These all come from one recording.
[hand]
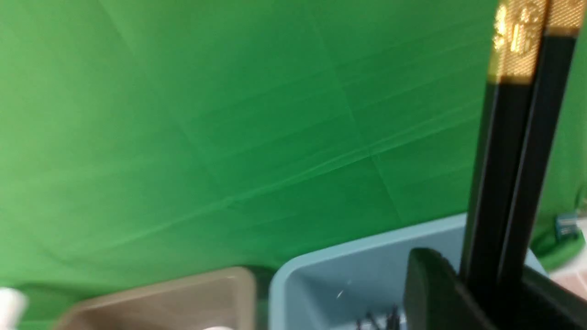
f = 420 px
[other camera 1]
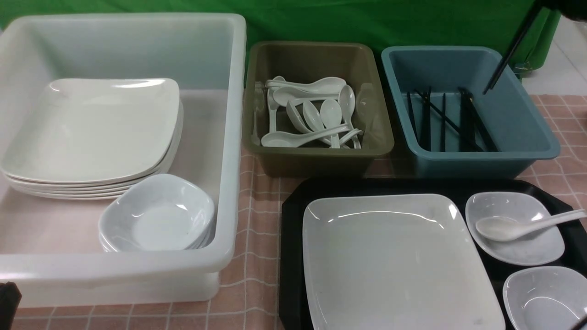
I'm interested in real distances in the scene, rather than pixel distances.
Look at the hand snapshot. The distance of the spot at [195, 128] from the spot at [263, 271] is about 6.8 in.
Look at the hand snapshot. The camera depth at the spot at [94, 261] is 15.3 in.
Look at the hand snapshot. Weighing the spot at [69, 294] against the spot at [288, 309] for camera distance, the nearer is the spot at [288, 309].
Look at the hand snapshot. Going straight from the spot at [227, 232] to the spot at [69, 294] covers 7.2 in.
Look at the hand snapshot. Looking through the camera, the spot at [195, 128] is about 12.2 in away.
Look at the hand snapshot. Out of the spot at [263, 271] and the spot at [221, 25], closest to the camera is the spot at [221, 25].
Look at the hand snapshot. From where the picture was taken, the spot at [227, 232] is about 15.1 in away.
